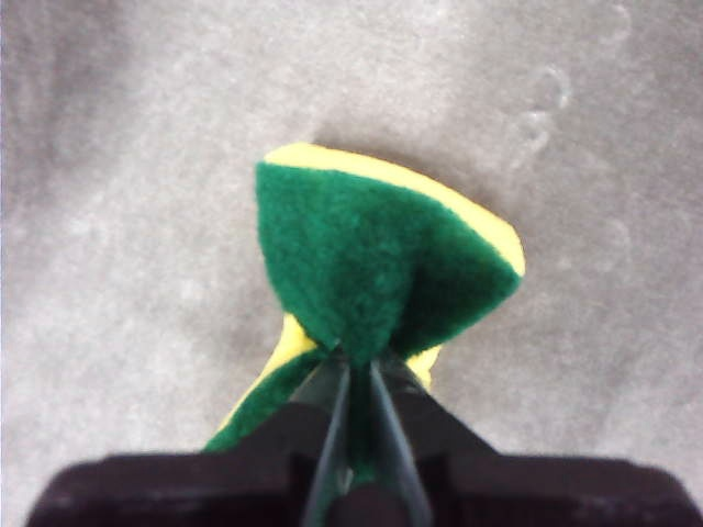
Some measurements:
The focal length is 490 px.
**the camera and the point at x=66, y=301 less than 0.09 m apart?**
No

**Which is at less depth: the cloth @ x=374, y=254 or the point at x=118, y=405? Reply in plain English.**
Comparing the cloth @ x=374, y=254 with the point at x=118, y=405, the nearer to the camera is the cloth @ x=374, y=254.

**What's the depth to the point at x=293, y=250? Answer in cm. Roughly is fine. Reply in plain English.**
In this image, the depth of the point at x=293, y=250 is roughly 13 cm.

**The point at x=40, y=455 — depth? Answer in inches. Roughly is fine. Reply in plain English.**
Looking through the camera, the point at x=40, y=455 is about 6 in away.

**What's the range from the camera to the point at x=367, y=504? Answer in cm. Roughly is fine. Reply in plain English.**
Along the camera's viewing axis, the point at x=367, y=504 is 7 cm out.

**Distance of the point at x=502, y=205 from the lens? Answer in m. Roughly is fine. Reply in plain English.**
Seen from the camera, the point at x=502, y=205 lies at a depth of 0.14 m.

